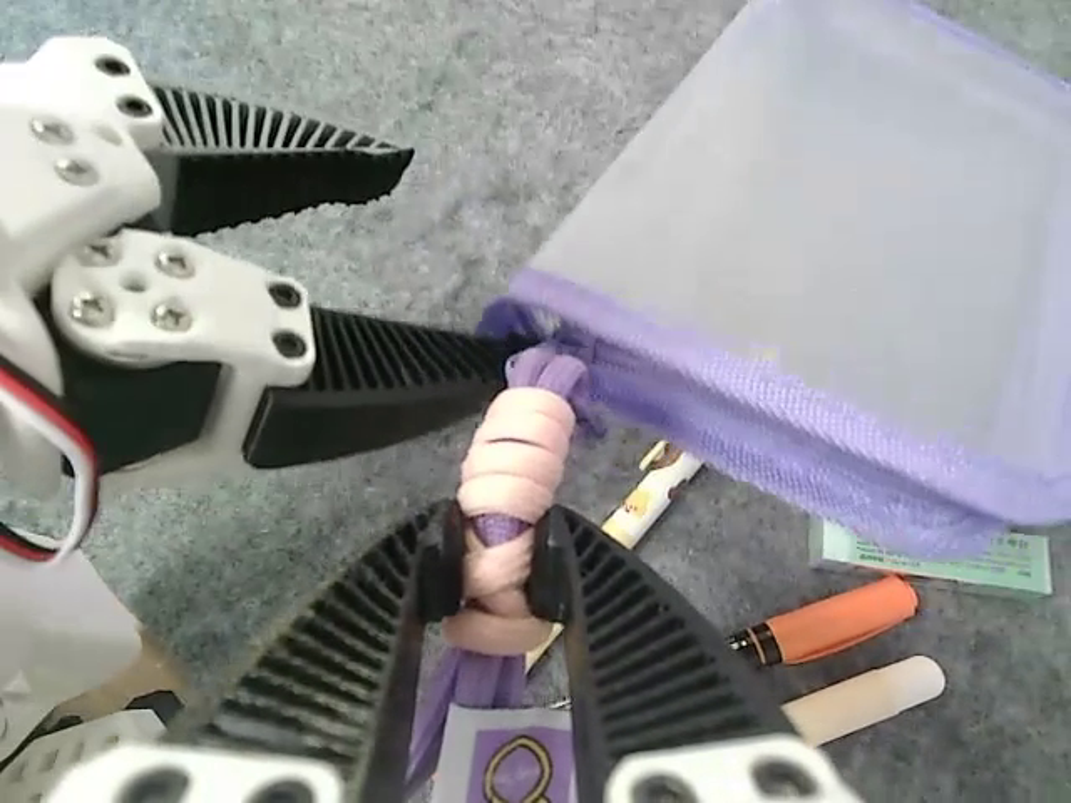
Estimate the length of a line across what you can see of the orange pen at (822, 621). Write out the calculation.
Real size ~ 1.5 cm
Edges: (816, 603), (834, 653)
Size in pixels = sqrt((834 - 816)**2 + (653 - 603)**2) = 53 px
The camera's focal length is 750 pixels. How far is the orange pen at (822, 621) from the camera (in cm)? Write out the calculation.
Depth = focal length * real size / size in pixels = 750 * 1.5 / 53 = 21.2 cm
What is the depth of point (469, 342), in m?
0.159
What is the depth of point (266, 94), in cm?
30.8
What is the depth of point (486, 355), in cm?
15.8
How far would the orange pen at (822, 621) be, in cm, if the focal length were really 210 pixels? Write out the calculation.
Depth = focal length * real size / size in pixels = 210 * 1.5 / 53 = 5.9 cm
